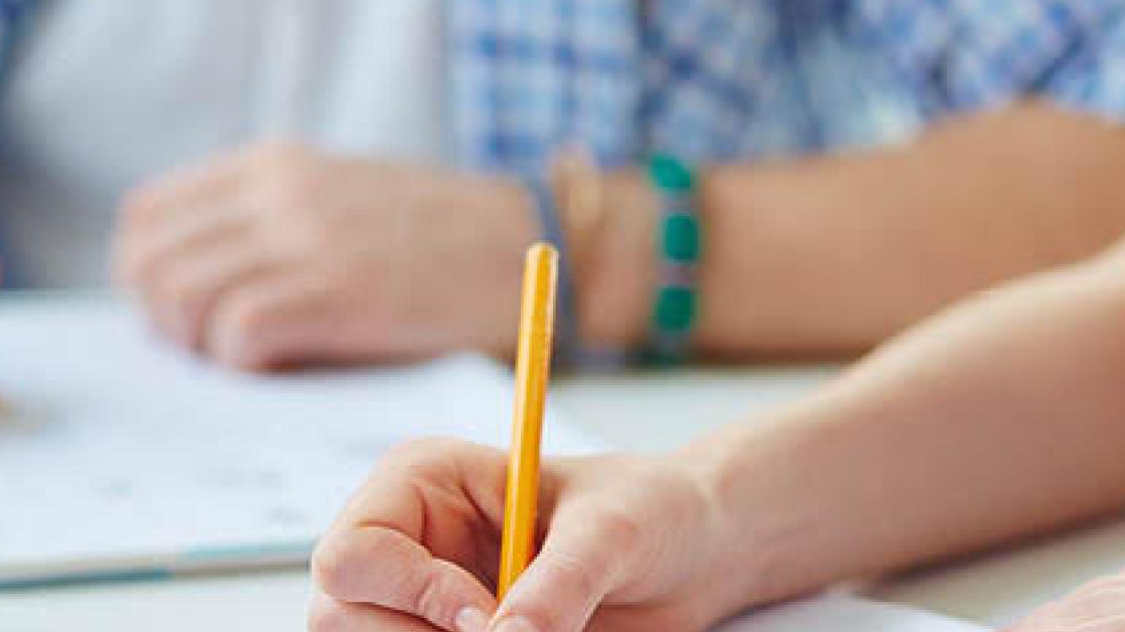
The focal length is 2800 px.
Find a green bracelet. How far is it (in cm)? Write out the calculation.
Position in the image: (674, 262)
Edge pixels: (673, 364), (678, 158)
Size in pixels = sqrt((678 - 673)**2 + (364 - 158)**2) = 206 px
True size ~ 7.4 cm
Depth = focal length * true size / size in pixels = 2800 * 7.4 / 206 = 100.6 cm
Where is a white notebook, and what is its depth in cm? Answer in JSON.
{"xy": [153, 446], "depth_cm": 86.3}
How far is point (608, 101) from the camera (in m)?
1.141
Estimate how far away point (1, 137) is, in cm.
117.4
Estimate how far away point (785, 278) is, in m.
1.008
